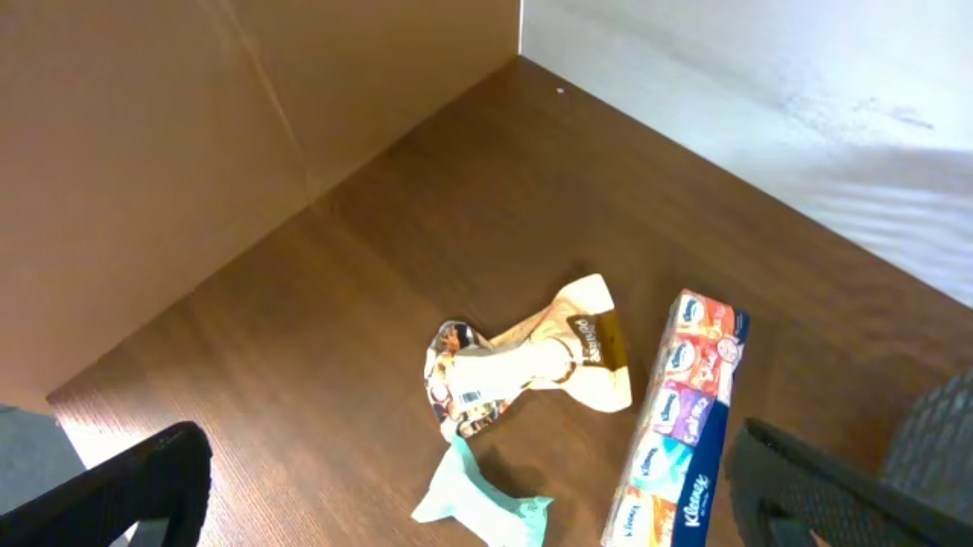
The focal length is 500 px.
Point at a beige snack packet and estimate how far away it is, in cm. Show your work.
Location: (558, 351)
Endpoints: (426, 381), (620, 339)
Apparent size = sqrt((620 - 426)^2 + (381 - 339)^2) = 198 px
True size ≈ 21.5 cm
Distance = focal length * true size / apparent size = 500 * 21.5 / 198 = 54.3 cm
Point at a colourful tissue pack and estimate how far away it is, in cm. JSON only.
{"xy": [666, 488], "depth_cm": 43.2}
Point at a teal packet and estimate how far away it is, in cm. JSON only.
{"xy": [505, 518], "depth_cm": 43.1}
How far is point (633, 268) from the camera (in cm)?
61.1
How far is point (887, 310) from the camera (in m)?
0.57
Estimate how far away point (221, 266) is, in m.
0.63
